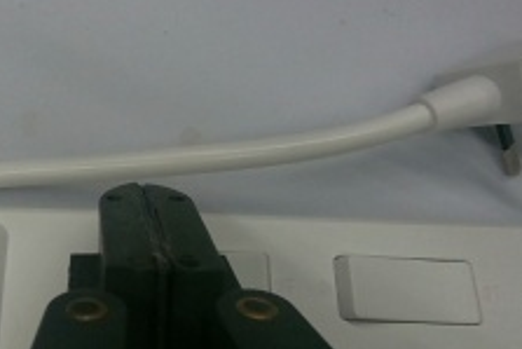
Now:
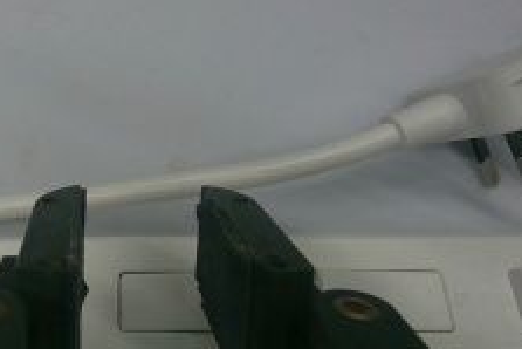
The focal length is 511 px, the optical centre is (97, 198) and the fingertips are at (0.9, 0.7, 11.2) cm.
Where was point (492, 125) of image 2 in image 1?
out of view
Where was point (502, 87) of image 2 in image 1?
out of view
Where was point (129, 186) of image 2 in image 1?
[140, 158]
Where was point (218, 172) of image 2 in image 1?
[234, 147]
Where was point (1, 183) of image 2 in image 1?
[1, 148]
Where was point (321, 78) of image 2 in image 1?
[345, 53]
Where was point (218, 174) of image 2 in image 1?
[233, 150]
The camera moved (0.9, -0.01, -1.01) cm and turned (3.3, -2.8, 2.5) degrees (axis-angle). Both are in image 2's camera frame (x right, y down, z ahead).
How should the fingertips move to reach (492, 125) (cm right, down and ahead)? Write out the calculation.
Match in image 1: out of view, so can't triangulate
Depth by eye ≈ 12.7 cm
Right of the camera = (x - centre x) · depth / focal length = (492 - 97) · 12.7 / 511 = 9.8 cm
Down from the camera = (y - centre y) · depth / focal length = (125 - 198) · 12.7 / 511 = -1.8 cm
Offset = (right, down, depth) - fingertips = (9.8, -1.8, 12.7) - (0.9, 0.7, 11.2) = (8.9, -2.5, 1.5) cm
Would closing now pinch that exact spot? no
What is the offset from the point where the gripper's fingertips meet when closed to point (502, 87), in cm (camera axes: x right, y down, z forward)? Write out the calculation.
Match in image 1: out of view, so can't triangulate
Depth by eye ≈ 12.2 cm
Right of the camera = (x - centre x) · depth / focal length = (502 - 97) · 12.2 / 511 = 9.7 cm
Down from the camera = (y - centre y) · depth / focal length = (87 - 198) · 12.2 / 511 = -2.7 cm
Offset = (right, down, depth) - fingertips = (9.7, -2.7, 12.2) - (0.9, 0.7, 11.2) = (8.8, -3.4, 1.0) cm
Would closing now pinch that exact spot? no
